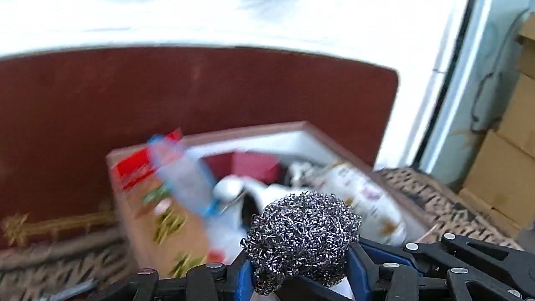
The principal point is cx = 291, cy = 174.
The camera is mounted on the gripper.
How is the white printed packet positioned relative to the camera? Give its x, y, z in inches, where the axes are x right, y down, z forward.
2.8, 0.9, 13.0
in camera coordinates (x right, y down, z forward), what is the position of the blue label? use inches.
-4.6, -0.1, 12.2
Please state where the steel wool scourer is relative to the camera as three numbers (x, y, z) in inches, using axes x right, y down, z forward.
0.0, 1.0, 5.3
